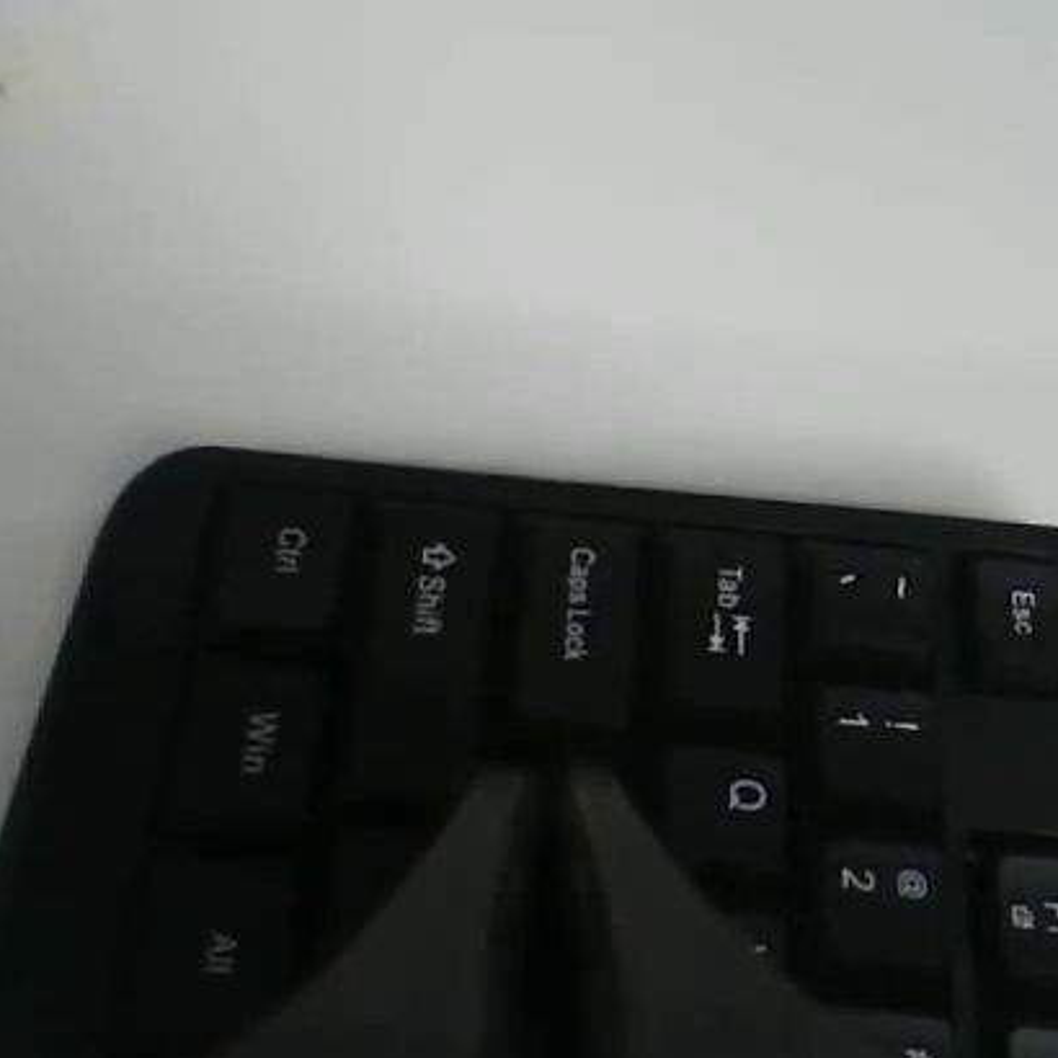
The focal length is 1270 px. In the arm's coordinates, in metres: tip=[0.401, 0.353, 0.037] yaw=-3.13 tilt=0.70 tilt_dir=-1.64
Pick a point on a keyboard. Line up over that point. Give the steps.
Keyboard: at (881, 723)
Where the gripper would land: (507, 948)
Offset right in the picture ≈ 0.043 m
Offset up in the picture ≈ 0.026 m
Picture right, in the arm's axes = (cos(yaw), sin(yaw)) = (cos(-3.13), sin(-3.13)) = (-1.000, -0.012)
Picture up, in the arm's axes = (-sin(yaw), cos(yaw)) = (0.012, -1.000)
Move = offset right · picture right + offset up · picture up = 0.043 · (-1.000, -0.012) + 0.026 · (0.012, -1.000) = (-0.043, -0.027) m
New position = tip + move = (0.401, 0.353) + (-0.043, -0.027) = (0.358, 0.326) m
Length of the move = √((-0.043)² + (-0.027)²) = 0.051 m
Already lined up (within 0.02 m)? 0.051 ≥ 0.02, so no
